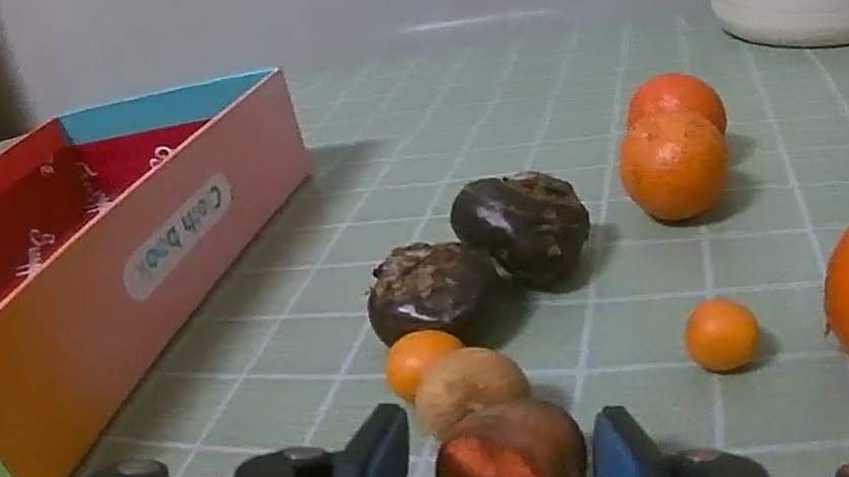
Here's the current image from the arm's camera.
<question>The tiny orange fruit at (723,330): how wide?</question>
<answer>0.8 in</answer>
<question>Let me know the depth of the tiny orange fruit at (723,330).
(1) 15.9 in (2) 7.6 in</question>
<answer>2</answer>
